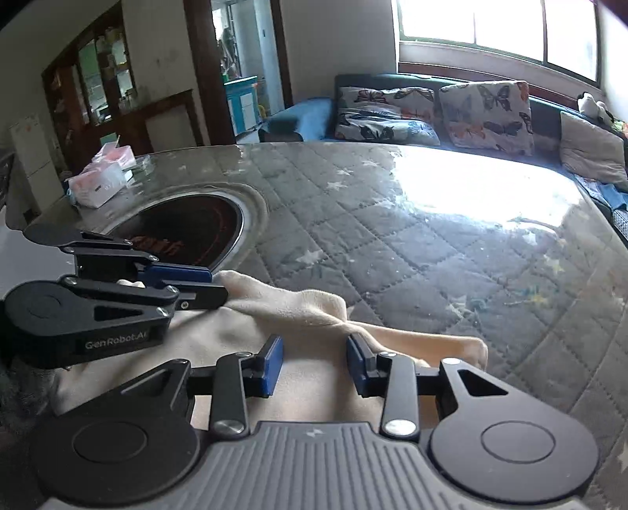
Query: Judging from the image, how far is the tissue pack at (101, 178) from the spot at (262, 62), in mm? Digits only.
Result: 4072
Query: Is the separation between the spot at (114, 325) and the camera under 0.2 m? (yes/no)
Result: yes
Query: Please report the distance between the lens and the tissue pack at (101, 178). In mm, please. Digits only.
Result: 420
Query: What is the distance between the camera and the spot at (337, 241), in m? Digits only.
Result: 0.269
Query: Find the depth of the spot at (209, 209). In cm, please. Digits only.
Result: 35.4
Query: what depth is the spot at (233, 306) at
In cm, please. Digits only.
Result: 19.3
